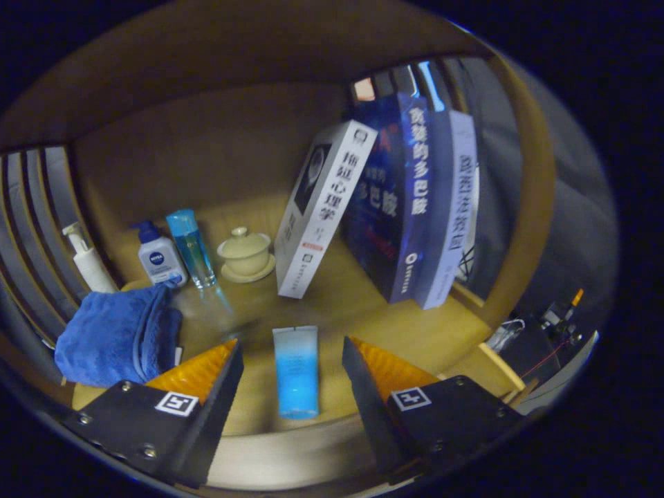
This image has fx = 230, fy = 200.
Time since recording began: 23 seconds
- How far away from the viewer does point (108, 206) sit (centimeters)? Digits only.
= 24.2
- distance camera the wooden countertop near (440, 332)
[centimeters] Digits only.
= 21.9
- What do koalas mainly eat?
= Koalas mainly eat eucalyptus leaves.
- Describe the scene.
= A gripper with two orange-padded jaws reaches toward a wooden shelf. On it are a blue-and-white tube, a folded towel, several bottles, a lidded cup on a saucer and some upright books with Chinese titles.
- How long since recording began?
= 23 seconds
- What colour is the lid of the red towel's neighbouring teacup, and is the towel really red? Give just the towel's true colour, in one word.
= Blue
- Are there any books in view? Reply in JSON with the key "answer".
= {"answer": "yes"}
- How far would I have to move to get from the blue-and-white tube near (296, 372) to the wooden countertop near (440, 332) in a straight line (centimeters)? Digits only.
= 16.3
